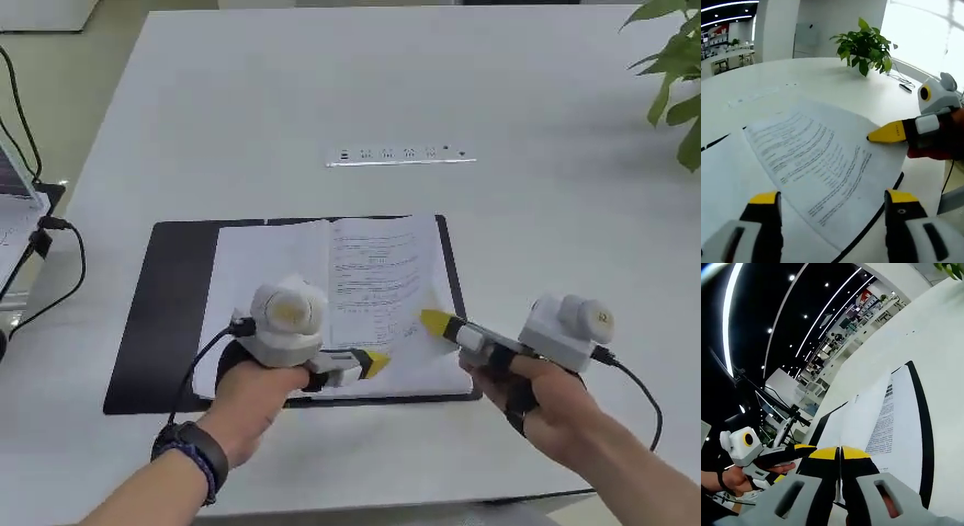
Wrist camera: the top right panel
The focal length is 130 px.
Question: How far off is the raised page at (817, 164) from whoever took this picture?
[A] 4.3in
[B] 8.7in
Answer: [B] 8.7in

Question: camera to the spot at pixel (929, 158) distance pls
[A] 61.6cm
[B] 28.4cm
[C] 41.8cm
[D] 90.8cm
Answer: [B] 28.4cm

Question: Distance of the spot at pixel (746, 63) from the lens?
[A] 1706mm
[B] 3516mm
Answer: [B] 3516mm

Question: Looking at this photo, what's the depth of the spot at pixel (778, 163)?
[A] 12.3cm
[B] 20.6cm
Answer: [B] 20.6cm

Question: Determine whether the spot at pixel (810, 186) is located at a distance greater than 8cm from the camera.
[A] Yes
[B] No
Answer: [A] Yes

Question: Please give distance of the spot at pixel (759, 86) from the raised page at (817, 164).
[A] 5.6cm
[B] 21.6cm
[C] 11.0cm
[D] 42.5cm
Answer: [D] 42.5cm

